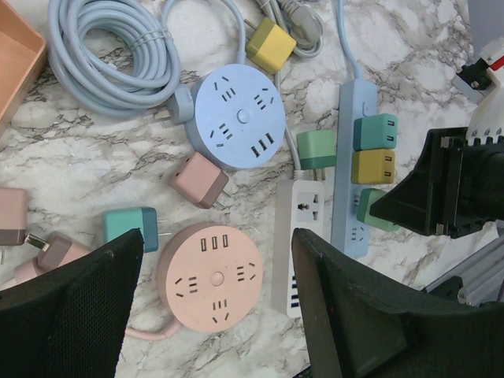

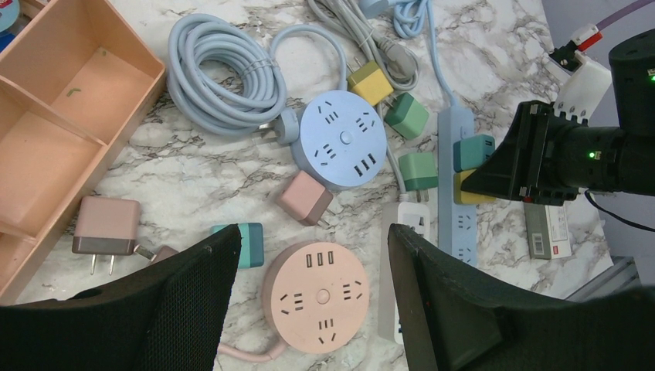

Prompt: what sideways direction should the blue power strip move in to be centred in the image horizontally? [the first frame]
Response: left

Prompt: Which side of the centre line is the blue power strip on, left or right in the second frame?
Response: right

